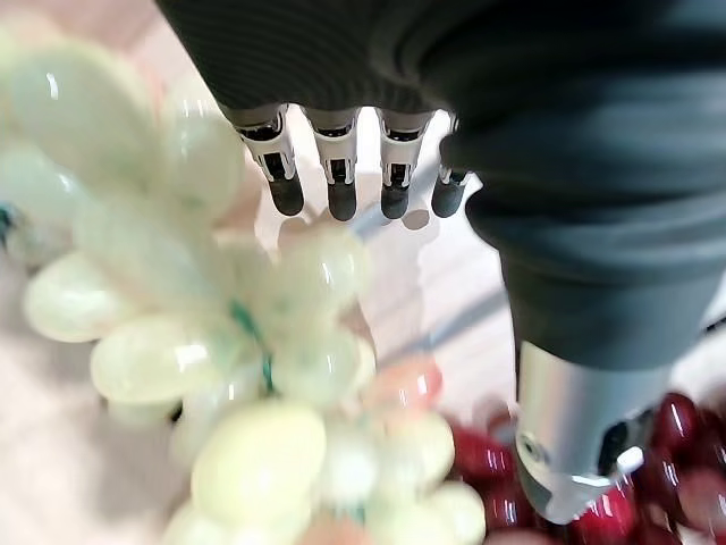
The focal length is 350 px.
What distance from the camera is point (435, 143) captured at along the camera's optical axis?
0.173 metres

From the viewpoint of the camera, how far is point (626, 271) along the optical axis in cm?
3.9

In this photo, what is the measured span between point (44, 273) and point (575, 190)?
0.375ft

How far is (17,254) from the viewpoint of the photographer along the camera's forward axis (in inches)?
4.22

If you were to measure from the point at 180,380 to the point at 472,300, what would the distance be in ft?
0.462

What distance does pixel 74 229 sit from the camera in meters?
0.091

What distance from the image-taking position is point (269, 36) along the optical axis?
63mm

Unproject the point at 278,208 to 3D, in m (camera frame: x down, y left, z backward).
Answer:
(-0.035, 0.039, -0.147)

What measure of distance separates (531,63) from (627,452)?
55 mm

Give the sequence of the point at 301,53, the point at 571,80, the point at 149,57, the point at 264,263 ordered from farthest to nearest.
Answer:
1. the point at 149,57
2. the point at 264,263
3. the point at 301,53
4. the point at 571,80

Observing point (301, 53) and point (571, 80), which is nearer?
point (571, 80)

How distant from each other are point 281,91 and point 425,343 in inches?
5.70

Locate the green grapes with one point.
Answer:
[244,374]

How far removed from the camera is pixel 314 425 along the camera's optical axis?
9.1 centimetres

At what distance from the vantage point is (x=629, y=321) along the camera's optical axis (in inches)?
1.65

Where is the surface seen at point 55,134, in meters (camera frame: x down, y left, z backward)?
(-0.043, 0.086, -0.096)

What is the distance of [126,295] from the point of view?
0.089 metres

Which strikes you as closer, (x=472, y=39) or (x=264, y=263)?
(x=472, y=39)
